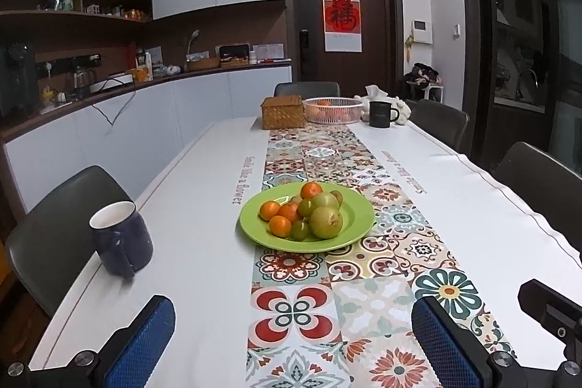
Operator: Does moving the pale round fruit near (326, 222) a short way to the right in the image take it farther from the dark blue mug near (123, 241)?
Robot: yes
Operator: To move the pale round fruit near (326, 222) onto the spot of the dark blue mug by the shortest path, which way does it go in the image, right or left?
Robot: left
